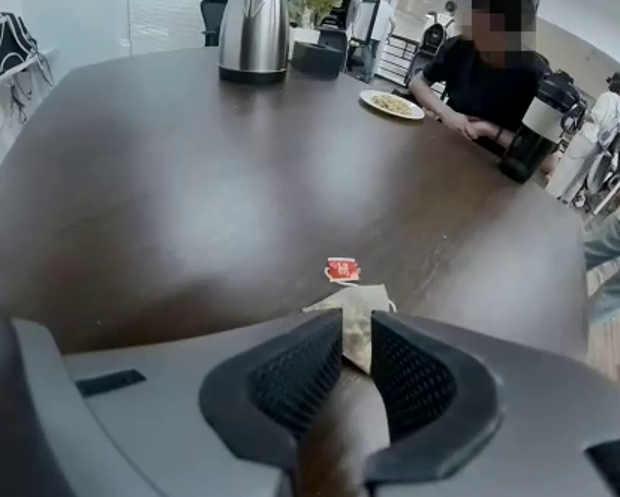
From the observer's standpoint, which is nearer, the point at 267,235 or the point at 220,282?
the point at 220,282

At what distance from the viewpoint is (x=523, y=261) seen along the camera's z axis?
0.189 meters

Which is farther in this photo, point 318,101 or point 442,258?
point 318,101

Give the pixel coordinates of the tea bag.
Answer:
[354,327]

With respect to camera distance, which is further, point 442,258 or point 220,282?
point 442,258

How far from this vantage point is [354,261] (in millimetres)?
179

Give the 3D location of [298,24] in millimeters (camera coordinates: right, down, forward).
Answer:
(-82, -754, 559)

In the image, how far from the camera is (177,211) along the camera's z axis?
19.0 cm

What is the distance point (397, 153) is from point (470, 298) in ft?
0.741

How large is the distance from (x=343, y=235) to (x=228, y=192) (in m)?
0.115

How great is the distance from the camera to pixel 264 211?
200mm

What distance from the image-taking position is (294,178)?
0.759 ft

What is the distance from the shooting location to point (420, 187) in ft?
0.812

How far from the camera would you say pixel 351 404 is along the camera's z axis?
0.122m

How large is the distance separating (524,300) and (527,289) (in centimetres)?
1.7

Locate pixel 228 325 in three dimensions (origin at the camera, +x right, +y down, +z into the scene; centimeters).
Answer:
(-5.1, 4.8, 14.3)

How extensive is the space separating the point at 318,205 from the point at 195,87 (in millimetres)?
389

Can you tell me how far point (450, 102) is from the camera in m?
0.637
